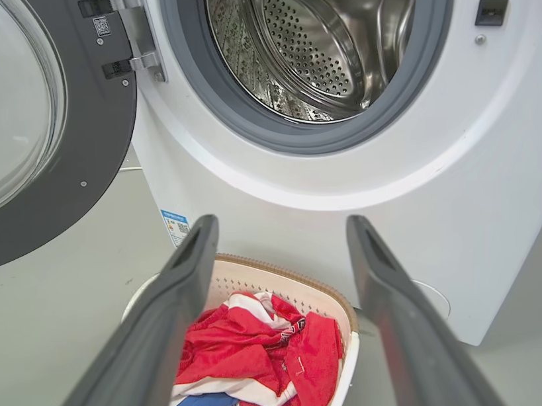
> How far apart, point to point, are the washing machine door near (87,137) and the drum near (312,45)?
Roughly 519 millimeters.
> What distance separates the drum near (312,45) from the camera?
Roughly 733 millimeters.
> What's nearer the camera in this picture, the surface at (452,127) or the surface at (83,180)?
The surface at (452,127).
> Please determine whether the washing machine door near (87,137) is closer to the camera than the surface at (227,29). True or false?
True.
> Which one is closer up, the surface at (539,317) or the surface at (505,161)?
The surface at (505,161).
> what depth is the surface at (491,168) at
Roughly 331 millimeters.
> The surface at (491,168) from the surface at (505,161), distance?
Roughly 15 millimeters.
